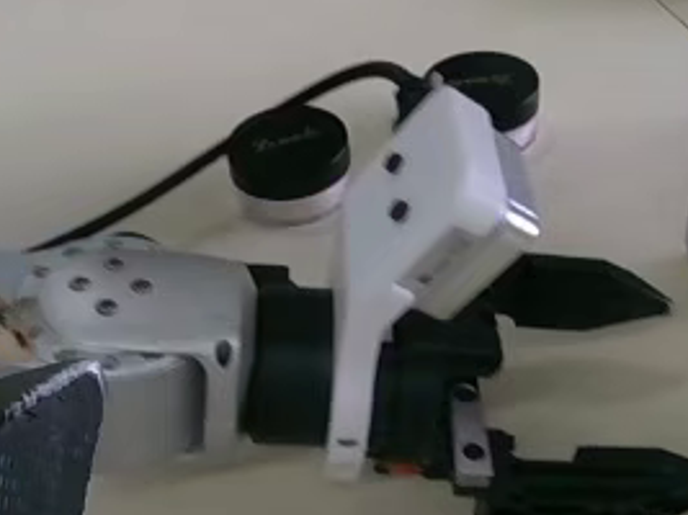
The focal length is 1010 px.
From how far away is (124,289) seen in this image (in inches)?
10.86

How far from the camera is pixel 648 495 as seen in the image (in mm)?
287

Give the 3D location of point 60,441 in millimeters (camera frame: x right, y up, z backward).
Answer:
(-26, -17, -92)

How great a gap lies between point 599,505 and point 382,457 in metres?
0.064

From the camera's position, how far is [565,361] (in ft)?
1.151

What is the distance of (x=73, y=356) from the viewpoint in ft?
0.865

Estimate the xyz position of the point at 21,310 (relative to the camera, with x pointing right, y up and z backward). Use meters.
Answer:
(-0.085, -0.014, -0.268)

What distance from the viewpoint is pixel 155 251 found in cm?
29.2

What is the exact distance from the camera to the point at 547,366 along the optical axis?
0.350 m

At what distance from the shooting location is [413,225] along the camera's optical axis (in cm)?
25.5

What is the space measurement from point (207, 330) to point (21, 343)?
0.048 m

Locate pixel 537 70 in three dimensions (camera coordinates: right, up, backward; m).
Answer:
(0.086, 0.083, -0.456)

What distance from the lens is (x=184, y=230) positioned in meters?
0.432

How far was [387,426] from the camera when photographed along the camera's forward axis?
0.280 meters
